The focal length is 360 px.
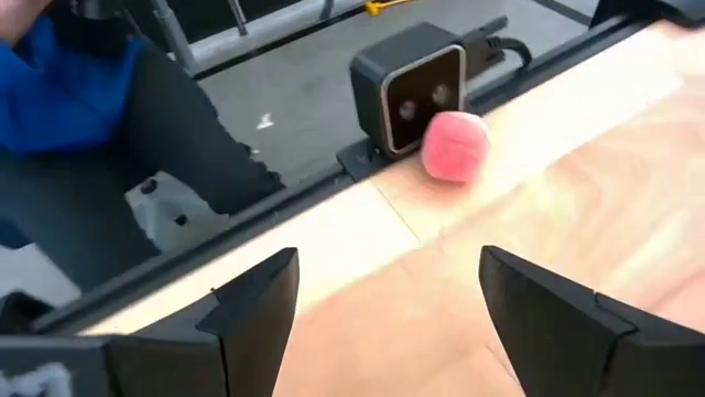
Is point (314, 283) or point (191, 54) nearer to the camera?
point (314, 283)

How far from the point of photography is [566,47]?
218mm

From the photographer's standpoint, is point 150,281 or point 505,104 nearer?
point 150,281

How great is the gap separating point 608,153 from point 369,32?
5.940 feet

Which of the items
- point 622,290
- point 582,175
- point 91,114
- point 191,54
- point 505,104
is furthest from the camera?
point 191,54

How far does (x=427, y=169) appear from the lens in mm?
164

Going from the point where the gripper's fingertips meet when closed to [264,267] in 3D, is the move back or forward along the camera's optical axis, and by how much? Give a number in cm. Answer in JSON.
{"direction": "back", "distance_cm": 2.1}

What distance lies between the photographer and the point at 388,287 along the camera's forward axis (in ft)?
0.477

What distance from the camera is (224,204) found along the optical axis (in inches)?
23.70

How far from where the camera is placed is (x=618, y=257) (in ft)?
0.452

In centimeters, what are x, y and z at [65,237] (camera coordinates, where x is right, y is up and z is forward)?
(-47.1, -6.1, 57.9)

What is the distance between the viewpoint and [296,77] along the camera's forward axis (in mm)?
1649

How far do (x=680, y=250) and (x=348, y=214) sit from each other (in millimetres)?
133

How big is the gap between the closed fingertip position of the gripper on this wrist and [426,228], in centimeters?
5.4

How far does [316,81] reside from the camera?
160.8cm

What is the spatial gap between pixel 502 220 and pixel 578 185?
1.55 inches

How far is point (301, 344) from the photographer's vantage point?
0.137m

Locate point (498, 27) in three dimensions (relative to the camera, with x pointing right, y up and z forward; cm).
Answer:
(7.2, 8.6, 17.6)

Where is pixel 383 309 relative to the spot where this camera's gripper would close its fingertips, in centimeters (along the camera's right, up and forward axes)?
(0.2, -2.4, 3.1)

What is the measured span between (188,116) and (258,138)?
80.8 cm

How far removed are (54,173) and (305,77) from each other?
121.0 cm

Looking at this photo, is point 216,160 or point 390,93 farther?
point 216,160

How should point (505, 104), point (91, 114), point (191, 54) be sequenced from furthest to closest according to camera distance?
1. point (191, 54)
2. point (91, 114)
3. point (505, 104)

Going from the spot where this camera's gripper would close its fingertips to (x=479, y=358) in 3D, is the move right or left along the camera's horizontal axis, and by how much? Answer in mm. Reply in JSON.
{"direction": "right", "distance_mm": 34}

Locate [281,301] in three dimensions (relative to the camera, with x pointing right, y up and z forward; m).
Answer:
(-0.018, -0.025, 0.087)

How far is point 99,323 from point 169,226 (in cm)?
107.6

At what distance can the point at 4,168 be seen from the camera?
1.832ft
